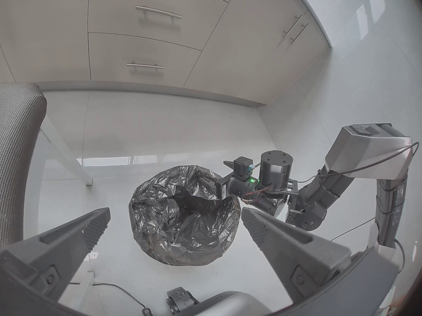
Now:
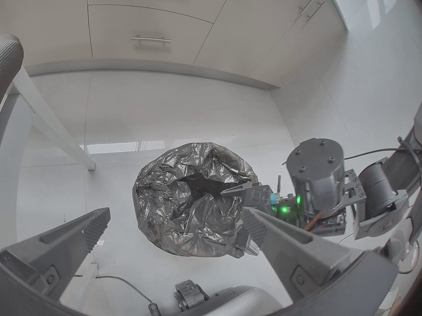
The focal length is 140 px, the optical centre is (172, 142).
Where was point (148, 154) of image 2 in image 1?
[141, 168]
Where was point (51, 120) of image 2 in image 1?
[61, 145]
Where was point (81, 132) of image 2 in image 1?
[79, 149]
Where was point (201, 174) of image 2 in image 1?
[188, 191]
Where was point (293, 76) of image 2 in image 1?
[278, 94]
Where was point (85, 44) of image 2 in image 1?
[84, 67]
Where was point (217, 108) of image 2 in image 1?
[206, 127]
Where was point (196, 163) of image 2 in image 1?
[183, 183]
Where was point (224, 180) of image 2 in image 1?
[208, 197]
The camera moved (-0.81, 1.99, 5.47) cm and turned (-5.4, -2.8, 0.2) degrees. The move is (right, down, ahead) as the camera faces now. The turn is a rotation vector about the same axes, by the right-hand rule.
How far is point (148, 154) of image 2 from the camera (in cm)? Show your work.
In image 1: (141, 168)
Lens distortion: small
With the camera's turn undone = (141, 168) rotated by (5.4, 2.8, -0.2) degrees = (149, 154)
Shift in x = 149 - 148 = 1 px, too small to triangulate
Depth by eye ≈ 51.9 cm
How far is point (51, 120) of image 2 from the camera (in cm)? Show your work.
In image 1: (61, 145)
Lens distortion: too large to triangulate
Depth by eye ≈ 17.1 cm
